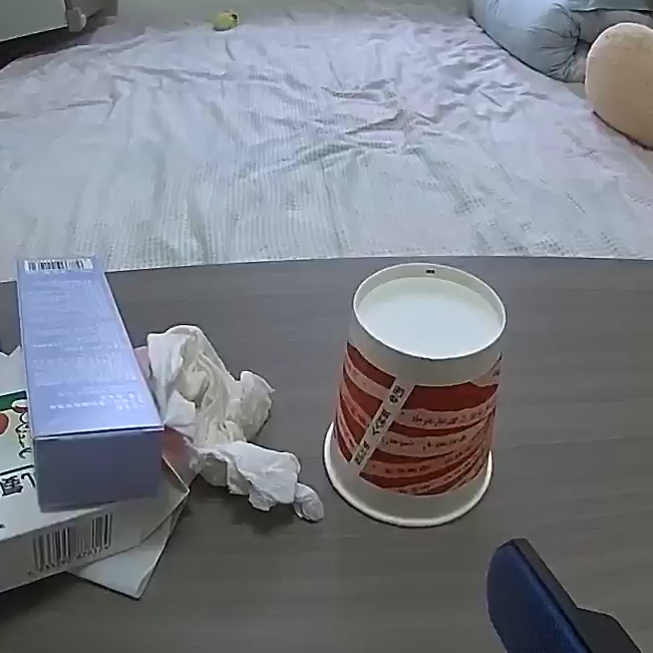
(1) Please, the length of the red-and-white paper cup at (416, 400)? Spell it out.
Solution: Four inches
